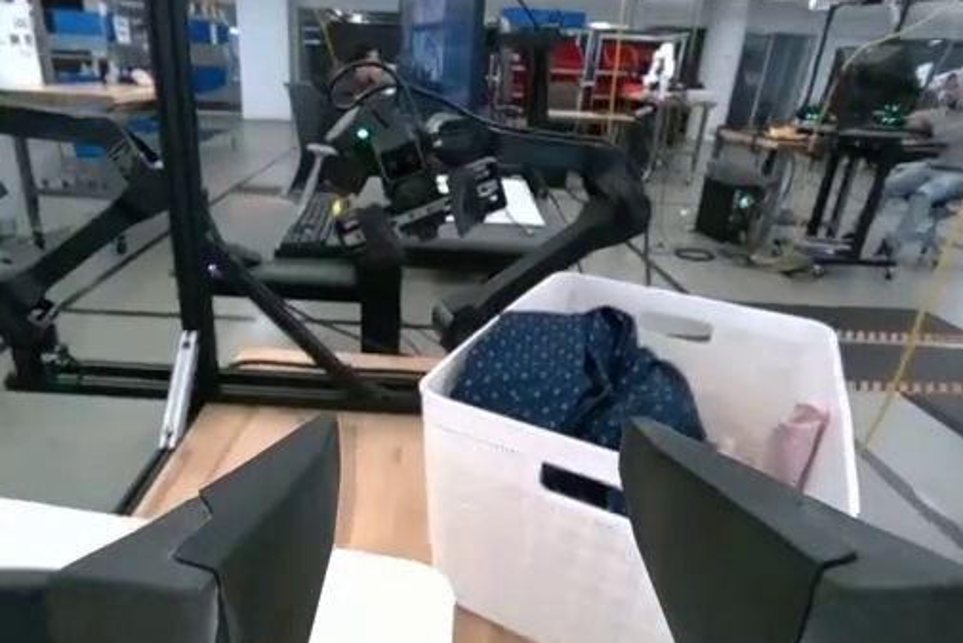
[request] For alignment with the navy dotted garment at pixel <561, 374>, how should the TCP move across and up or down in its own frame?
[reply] 10.4 cm to the right, 14.5 cm down
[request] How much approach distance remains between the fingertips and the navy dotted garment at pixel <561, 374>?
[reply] 36.0 cm
